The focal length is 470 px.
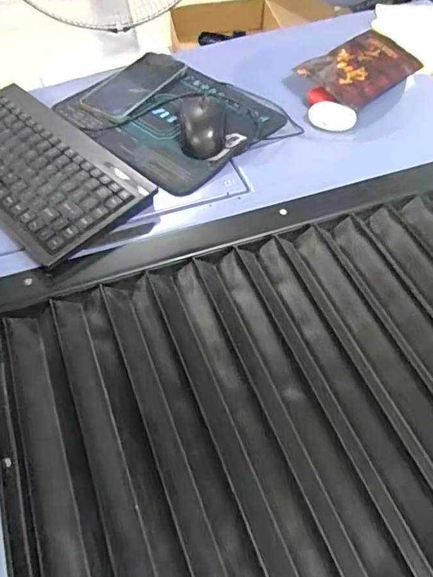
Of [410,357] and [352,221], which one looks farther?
[352,221]

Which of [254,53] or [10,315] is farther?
[254,53]

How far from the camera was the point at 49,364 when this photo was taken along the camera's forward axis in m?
0.42

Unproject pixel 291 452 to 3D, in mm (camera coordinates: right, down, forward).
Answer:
(60, 132, 390)

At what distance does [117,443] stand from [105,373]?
0.06m

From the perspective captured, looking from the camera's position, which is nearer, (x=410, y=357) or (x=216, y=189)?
(x=410, y=357)

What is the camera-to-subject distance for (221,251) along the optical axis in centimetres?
49.8

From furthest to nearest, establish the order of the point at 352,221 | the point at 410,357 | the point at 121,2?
the point at 121,2 > the point at 352,221 > the point at 410,357

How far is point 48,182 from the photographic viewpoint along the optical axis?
0.51 m

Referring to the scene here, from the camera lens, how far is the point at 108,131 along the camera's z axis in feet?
1.98

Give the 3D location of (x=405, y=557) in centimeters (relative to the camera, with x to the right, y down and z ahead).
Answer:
(13.6, 19.4, 35.6)

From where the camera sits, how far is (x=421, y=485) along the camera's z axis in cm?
38.5

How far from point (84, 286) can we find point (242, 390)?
0.603ft

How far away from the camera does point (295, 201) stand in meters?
0.54

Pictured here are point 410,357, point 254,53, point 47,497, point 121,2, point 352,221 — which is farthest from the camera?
point 121,2

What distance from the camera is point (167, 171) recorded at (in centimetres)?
55.9

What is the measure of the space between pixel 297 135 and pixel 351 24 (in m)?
0.28

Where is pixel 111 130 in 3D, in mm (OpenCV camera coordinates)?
(-138, -208, 606)

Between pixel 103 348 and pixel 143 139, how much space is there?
292 mm

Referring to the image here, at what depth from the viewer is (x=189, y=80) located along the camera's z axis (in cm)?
67.5

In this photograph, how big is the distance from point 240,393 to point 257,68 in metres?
0.54

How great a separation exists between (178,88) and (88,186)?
0.803 feet

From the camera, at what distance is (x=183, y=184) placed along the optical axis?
1.806ft
